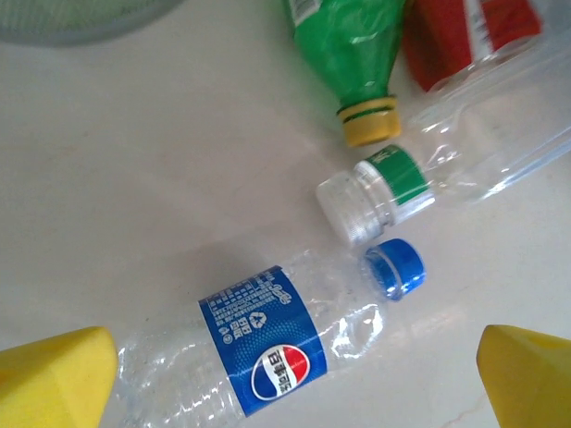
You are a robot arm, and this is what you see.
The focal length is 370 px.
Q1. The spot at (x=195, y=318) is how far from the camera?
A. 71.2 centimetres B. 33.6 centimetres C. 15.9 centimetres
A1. C. 15.9 centimetres

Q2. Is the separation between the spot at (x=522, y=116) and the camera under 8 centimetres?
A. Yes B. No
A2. B. No

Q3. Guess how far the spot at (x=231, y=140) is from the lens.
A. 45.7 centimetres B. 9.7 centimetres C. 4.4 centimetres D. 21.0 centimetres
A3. D. 21.0 centimetres

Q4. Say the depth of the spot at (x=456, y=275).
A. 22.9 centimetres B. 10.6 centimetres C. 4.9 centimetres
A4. A. 22.9 centimetres

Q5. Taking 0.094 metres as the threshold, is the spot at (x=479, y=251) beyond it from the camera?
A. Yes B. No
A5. A. Yes

